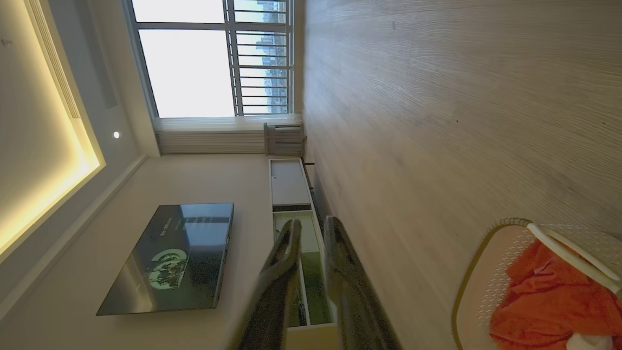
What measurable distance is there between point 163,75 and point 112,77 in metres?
0.722

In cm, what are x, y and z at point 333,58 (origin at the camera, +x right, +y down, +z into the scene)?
(17.1, -88.2, 207.0)

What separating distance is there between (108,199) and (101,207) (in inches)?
6.20

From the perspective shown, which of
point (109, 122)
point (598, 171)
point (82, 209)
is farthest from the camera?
point (109, 122)

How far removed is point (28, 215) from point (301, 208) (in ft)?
7.261

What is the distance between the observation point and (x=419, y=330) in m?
0.921

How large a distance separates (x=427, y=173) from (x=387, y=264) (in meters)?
0.520

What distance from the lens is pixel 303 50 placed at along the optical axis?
381.4 cm

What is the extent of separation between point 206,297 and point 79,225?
1774mm

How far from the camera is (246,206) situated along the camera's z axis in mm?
2850

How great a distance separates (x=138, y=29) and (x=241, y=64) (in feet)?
5.144

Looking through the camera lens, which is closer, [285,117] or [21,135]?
[21,135]

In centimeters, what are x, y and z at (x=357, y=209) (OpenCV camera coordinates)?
(27.7, 21.0, 158.9)

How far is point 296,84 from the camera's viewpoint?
4087 mm

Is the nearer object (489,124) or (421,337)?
(489,124)

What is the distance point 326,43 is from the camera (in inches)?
90.06

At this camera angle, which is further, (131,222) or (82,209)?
(82,209)

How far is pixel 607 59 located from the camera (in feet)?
1.199

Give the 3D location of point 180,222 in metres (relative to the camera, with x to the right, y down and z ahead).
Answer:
(-1.162, 0.425, 2.370)

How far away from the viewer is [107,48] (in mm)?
3589

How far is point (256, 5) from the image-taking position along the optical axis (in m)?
3.886

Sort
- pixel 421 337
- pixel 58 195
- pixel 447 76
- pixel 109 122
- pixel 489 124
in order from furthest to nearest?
pixel 109 122 > pixel 58 195 > pixel 421 337 > pixel 447 76 > pixel 489 124

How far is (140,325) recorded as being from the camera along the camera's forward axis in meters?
1.631
